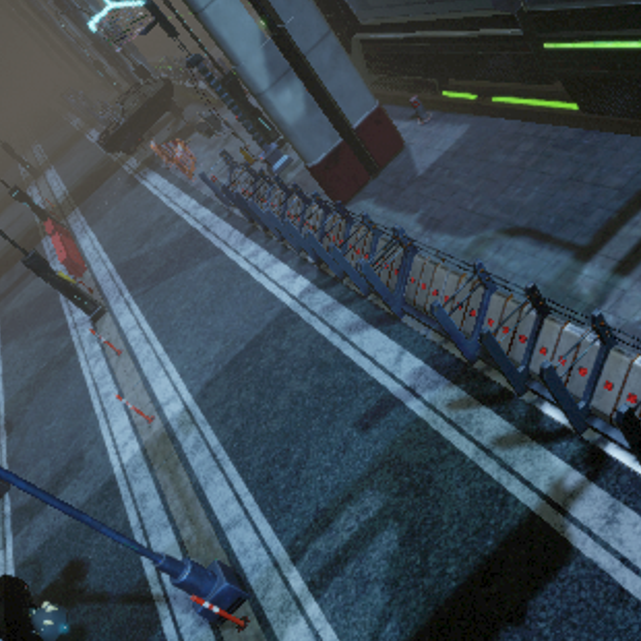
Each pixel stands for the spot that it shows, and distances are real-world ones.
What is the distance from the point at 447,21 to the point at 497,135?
235 cm

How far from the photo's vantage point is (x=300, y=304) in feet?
47.4

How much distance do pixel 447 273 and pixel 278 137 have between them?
12.9 meters

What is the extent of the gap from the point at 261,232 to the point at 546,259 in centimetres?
967

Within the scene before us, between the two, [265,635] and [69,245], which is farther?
[69,245]

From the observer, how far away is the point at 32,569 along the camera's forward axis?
1392cm

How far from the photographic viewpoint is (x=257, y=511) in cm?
1064

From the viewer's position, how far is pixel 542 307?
8.29 metres

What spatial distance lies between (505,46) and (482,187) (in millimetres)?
2550

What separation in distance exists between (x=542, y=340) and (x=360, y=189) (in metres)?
9.02

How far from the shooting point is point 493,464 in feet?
26.9

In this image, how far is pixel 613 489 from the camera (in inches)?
270

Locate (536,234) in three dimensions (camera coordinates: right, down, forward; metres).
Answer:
(3.68, -1.42, 10.98)

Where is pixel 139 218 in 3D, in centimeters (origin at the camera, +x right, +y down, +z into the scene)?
(-635, -354, 2677)

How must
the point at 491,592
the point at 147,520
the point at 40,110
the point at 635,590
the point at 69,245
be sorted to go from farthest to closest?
the point at 40,110 > the point at 69,245 > the point at 147,520 > the point at 491,592 > the point at 635,590

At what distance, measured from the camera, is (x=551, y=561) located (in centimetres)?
674

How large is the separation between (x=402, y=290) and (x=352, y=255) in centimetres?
221

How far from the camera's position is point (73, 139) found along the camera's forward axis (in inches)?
1964

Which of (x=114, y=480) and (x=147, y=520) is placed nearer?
(x=147, y=520)

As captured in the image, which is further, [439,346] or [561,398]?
[439,346]

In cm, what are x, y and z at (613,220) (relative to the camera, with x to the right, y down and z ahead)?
(459, -156, 999)

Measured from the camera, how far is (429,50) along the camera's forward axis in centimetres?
1550

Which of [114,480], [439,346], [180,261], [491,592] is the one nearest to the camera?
[491,592]
